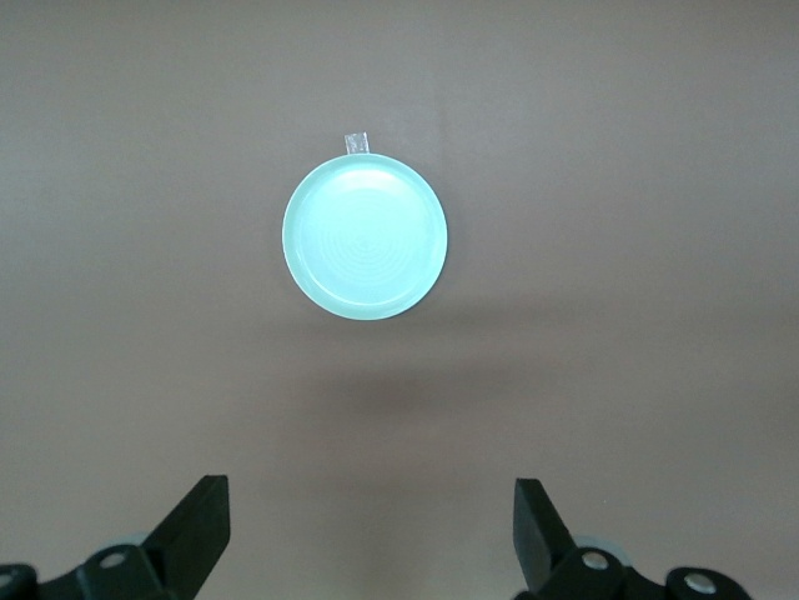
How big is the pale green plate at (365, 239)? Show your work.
Real size ~ 18.8 cm
Edge pixels: (305, 177), (423, 296)
Size in the image = sqrt((423 - 305)**2 + (296 - 177)**2) = 168 px
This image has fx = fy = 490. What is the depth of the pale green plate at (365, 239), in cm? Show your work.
Depth = focal length * real size / size in the image = 490 * 18.8 / 168 = 54.8 cm
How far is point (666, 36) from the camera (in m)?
0.506
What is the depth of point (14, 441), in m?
0.620
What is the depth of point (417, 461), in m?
0.607
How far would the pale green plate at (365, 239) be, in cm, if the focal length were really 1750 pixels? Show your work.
Depth = focal length * real size / size in the image = 1750 * 18.8 / 168 = 195.8 cm
